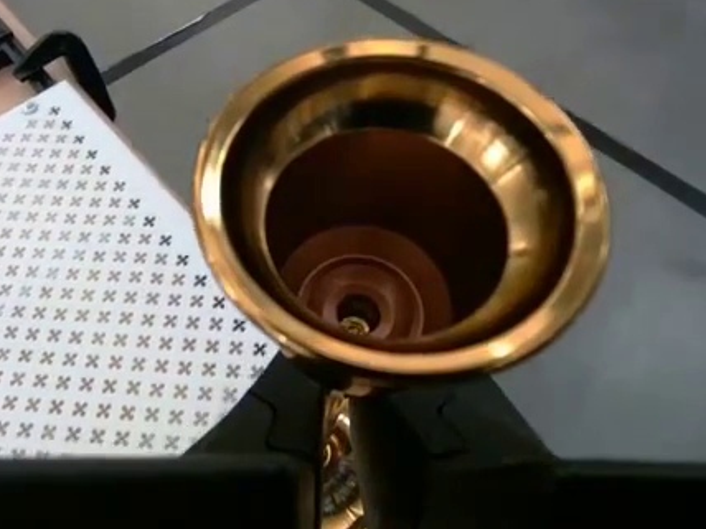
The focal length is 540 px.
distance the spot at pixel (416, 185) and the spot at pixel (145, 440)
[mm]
183
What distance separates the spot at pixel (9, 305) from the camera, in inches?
9.8
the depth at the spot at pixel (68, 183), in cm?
28.5
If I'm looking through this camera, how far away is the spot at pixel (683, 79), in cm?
175.9
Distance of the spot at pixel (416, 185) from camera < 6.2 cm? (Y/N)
N
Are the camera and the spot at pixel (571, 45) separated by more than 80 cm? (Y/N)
Y
